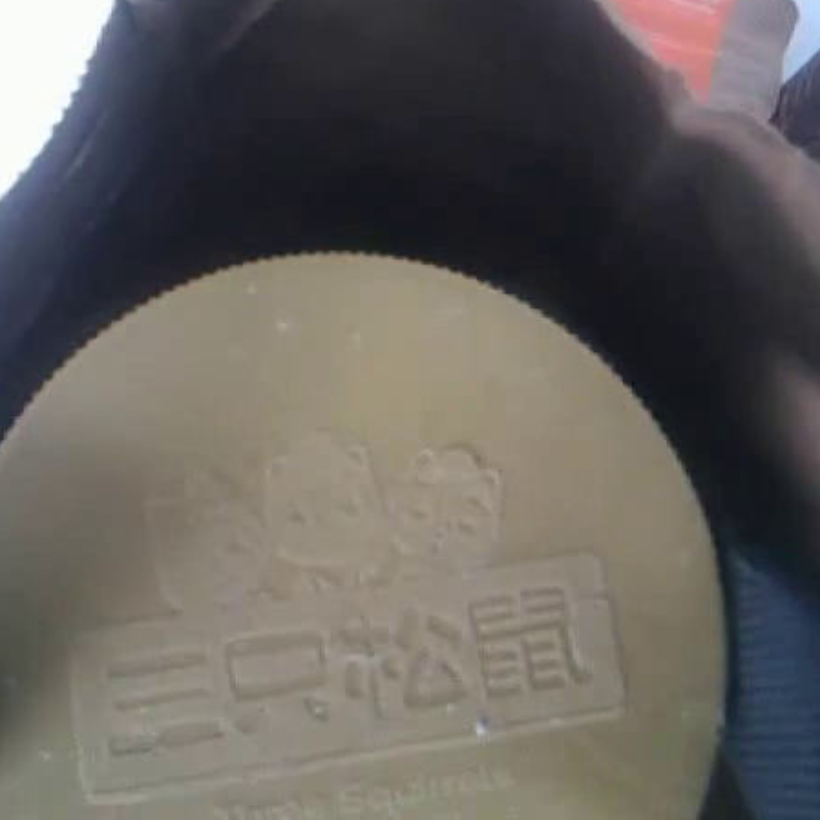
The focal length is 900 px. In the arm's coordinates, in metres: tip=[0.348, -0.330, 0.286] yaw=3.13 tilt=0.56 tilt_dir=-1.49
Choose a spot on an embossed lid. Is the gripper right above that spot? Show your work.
Embossed lid: pixel (331, 563)
Going straight down, the gripper lands at: (341, 581)
Gap right in the image ~ -0.001 m
Gap up in the image ~ 0.003 m
Image right, in the arm's axes = (cos(yaw), sin(yaw)) = (cos(3.13), sin(3.13)) = (-1.000, 0.012)
Image up, in the arm's axes = (-sin(yaw), cos(yaw)) = (-0.012, -1.000)
Move = gap right * image right + gap up * image up = -0.001 * (-1.000, 0.012) + 0.003 * (-0.012, -1.000) = (0.001, -0.003) m
New position = tip + move = (0.348, -0.330) + (0.001, -0.003) = (0.349, -0.333) m
Length of the move = sqrt(0.001**2 + (-0.003)**2) = 0.003 m
Lined up (within 0.02 m)? 0.003 < 0.02, so yes
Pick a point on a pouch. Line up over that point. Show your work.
Pouch: pixel (676, 0)
Going straight down, the gripper lands at: (341, 581)
Gap right in the image ~ 0.136 m
Gap up in the image ~ 0.235 m
Image right, in the arm's axes = (cos(yaw), sin(yaw)) = (cos(3.13), sin(3.13)) = (-1.000, 0.012)
Image up, in the arm's axes = (-sin(yaw), cos(yaw)) = (-0.012, -1.000)
Move = gap right * image right + gap up * image up = 0.136 * (-1.000, 0.012) + 0.235 * (-0.012, -1.000) = (-0.139, -0.233) m
New position = tip + move = (0.348, -0.330) + (-0.139, -0.233) = (0.209, -0.563) m
Length of the move = sqrt((-0.139)**2 + (-0.233)**2) = 0.271 m
Lined up to begin with (within 0.02 m)? 0.271 >= 0.02, so no
